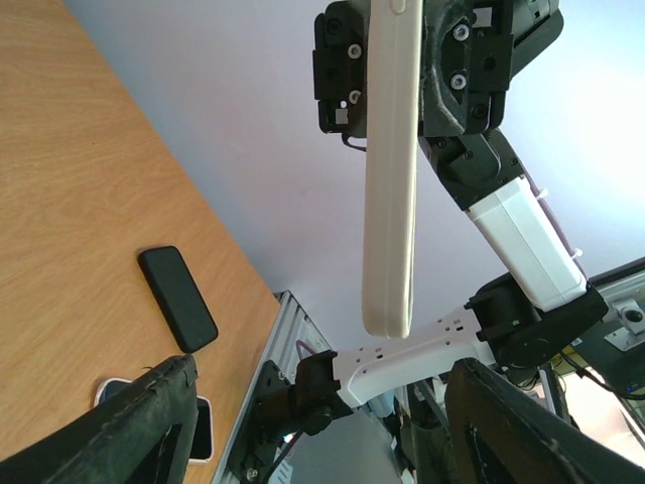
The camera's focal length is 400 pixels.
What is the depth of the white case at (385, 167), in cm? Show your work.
Physical size ≈ 1.2 cm
Edges: (366, 167), (416, 169)
Size in pixels = √((416 - 366)² + (169 - 167)²) = 50 px
Distance from the camera = focal length × physical size / size in pixels = 400 × 1.2 / 50 = 9.6 cm
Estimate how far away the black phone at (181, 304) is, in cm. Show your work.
Physical size ≈ 14.9 cm
Edges: (153, 248), (202, 346)
Size in pixels = √((202 - 153)² + (346 - 248)²) = 110 px
Distance from the camera = focal length × physical size / size in pixels = 400 × 14.9 / 110 = 54.2 cm
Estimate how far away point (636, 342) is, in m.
0.716
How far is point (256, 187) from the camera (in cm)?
75.8
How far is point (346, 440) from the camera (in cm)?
76.6
